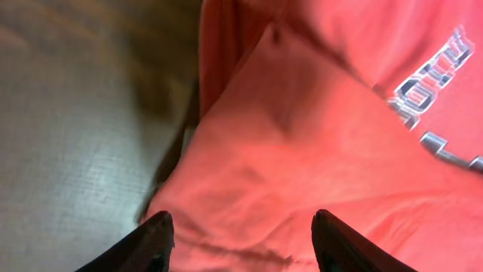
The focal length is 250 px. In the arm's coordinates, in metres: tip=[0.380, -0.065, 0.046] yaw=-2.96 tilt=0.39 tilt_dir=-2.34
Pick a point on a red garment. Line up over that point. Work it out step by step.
Red garment: at (304, 147)
Going straight down, the gripper lands at: (211, 172)
Error right in the picture ≈ 0.061 m
Error up in the picture ≈ 0.010 m
Picture right, in the arm's axes = (cos(yaw), sin(yaw)) = (cos(-2.96), sin(-2.96)) = (-0.984, -0.181)
Picture up, in the arm's axes = (-sin(yaw), cos(yaw)) = (0.181, -0.984)
Move = error right · picture right + error up · picture up = 0.061 · (-0.984, -0.181) + 0.010 · (0.181, -0.984) = (-0.058, -0.021) m
Goal = tip + move = (0.380, -0.065) + (-0.058, -0.021) = (0.322, -0.086) m
Distance to move = √((-0.058)² + (-0.021)²) = 0.062 m
Lined up to begin with (within 0.02 m)? 0.062 ≥ 0.02, so no
